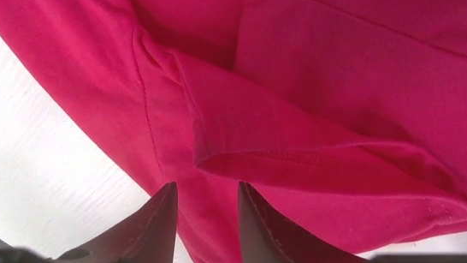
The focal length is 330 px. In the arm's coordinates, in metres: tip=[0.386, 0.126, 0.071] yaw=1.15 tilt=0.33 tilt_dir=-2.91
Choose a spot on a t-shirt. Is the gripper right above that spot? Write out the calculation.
T-shirt: at (317, 61)
Spot straight below the gripper: (216, 167)
Gap right in the picture ≈ 0.041 m
Gap up in the picture ≈ 0.046 m
Picture right, in the arm's axes = (cos(yaw), sin(yaw)) = (cos(1.15), sin(1.15)) = (0.408, 0.913)
Picture up, in the arm's axes = (-sin(yaw), cos(yaw)) = (-0.913, 0.408)
Move = gap right × picture right + gap up × picture up = 0.041 × (0.408, 0.913) + 0.046 × (-0.913, 0.408) = (-0.025, 0.056) m
New position = tip + move = (0.386, 0.126) + (-0.025, 0.056) = (0.361, 0.182) m
Length of the move = √((-0.025)² + 0.056²) = 0.061 m
Lined up (within 0.02 m)? 0.061 ≥ 0.02, so no
